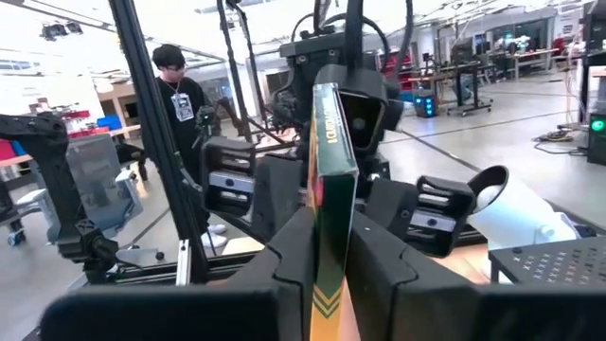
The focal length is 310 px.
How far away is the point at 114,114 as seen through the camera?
15.617ft

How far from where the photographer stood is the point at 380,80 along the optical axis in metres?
0.21

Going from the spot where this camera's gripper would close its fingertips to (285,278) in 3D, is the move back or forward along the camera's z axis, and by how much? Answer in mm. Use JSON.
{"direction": "back", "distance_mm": 50}

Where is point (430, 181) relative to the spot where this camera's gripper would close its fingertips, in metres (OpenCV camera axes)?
(0.076, -0.010, 0.097)

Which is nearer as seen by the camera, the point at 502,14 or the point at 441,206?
the point at 441,206

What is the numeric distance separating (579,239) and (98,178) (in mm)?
3020

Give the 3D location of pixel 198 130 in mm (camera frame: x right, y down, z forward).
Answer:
(-729, -270, 2160)

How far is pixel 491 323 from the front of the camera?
3.7 centimetres

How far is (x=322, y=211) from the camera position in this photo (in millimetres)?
86

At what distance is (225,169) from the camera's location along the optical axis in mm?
221

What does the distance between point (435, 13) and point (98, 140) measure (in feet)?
17.45

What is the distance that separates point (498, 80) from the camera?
550.0 cm

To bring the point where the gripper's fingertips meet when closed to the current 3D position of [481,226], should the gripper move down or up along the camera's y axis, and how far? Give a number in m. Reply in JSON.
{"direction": "down", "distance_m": 0.076}

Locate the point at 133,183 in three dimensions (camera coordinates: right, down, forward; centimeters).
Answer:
(-148.0, 12.8, 267.9)

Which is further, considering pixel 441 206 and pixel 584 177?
pixel 584 177

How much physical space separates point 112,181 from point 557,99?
19.874ft

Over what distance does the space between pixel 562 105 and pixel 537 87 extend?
1036mm

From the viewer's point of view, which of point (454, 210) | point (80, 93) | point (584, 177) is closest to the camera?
point (454, 210)

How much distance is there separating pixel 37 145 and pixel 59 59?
482.7cm

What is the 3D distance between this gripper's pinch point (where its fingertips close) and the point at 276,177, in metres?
0.09

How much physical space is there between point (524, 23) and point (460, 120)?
1984mm

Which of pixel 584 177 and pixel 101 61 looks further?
pixel 101 61

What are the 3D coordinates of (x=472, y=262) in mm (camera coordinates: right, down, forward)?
(326, 181, 587)

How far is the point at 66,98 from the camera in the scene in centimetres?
428.3

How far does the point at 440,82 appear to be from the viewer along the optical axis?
5.43 metres

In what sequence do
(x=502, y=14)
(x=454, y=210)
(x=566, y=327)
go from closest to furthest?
(x=566, y=327) < (x=454, y=210) < (x=502, y=14)

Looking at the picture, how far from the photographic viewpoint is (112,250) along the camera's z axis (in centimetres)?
71.6
